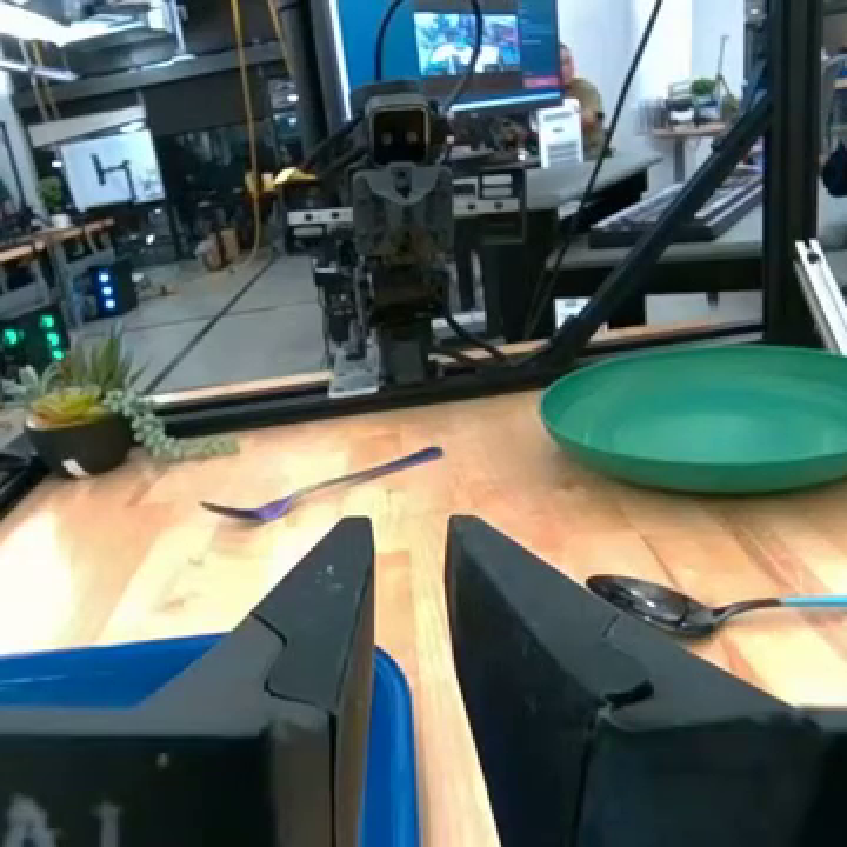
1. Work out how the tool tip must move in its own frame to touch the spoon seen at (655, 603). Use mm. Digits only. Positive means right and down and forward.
(145, 153, 228)
